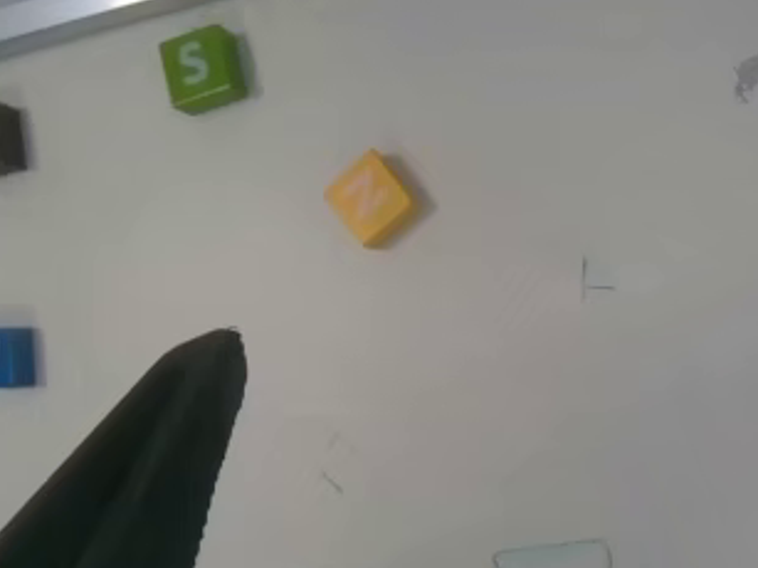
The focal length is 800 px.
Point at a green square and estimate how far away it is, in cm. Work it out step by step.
Pixel: (203, 75)
Opposite edges: (194, 30), (213, 106)
Apparent size = √((213 - 194)² + (106 - 30)²) = 78 px
True size ≈ 3.3 cm
Distance = focal length × true size / apparent size = 800 × 3.3 / 78 = 33.8 cm
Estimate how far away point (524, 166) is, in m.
0.338
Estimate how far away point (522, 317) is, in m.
0.343
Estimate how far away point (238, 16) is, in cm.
35.9
